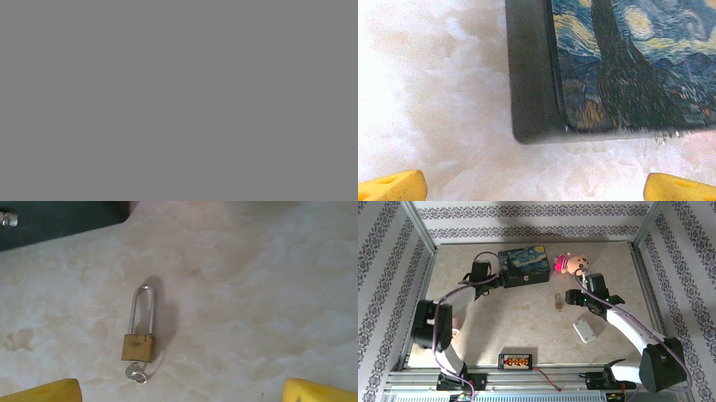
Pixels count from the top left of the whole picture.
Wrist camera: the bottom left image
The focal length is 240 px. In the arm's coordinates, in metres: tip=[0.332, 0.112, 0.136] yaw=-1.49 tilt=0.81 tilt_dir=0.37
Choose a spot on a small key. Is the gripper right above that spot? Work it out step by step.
Small key: pixel (135, 372)
Going straight down, the gripper lands at: (223, 380)
Error right in the image ~ -0.083 m
Error up in the image ~ 0.008 m
Image right, in the arm's axes = (cos(yaw), sin(yaw)) = (cos(-1.49), sin(-1.49)) = (0.081, -0.997)
Image up, in the arm's axes = (-sin(yaw), cos(yaw)) = (0.997, 0.081)
Move = error right * image right + error up * image up = -0.083 * (0.081, -0.997) + 0.008 * (0.997, 0.081) = (0.001, 0.083) m
New position = tip + move = (0.332, 0.112) + (0.001, 0.083) = (0.333, 0.195) m
Distance to move = sqrt(0.001**2 + 0.083**2) = 0.083 m
Lined up (within 0.02 m)? 0.083 >= 0.02, so no
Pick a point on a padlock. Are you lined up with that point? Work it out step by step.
Padlock: pixel (138, 346)
Going straight down, the gripper lands at: (223, 380)
Error right in the image ~ -0.076 m
Error up in the image ~ 0.030 m
Image right, in the arm's axes = (cos(yaw), sin(yaw)) = (cos(-1.49), sin(-1.49)) = (0.081, -0.997)
Image up, in the arm's axes = (-sin(yaw), cos(yaw)) = (0.997, 0.081)
Move = error right * image right + error up * image up = -0.076 * (0.081, -0.997) + 0.030 * (0.997, 0.081) = (0.024, 0.078) m
New position = tip + move = (0.332, 0.112) + (0.024, 0.078) = (0.356, 0.190) m
Distance to move = sqrt(0.024**2 + 0.078**2) = 0.082 m
Lined up (within 0.02 m)? 0.082 >= 0.02, so no
